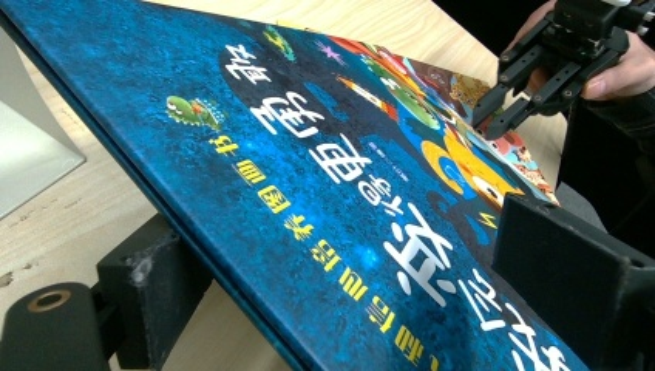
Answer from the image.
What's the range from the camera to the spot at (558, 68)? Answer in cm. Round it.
It's 30 cm away.
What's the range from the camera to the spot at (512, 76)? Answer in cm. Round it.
It's 30 cm away.
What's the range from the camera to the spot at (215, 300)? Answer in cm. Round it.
It's 18 cm away.
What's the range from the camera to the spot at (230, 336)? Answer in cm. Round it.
It's 17 cm away.
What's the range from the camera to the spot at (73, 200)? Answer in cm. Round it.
It's 17 cm away.
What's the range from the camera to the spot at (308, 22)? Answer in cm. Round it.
It's 36 cm away.
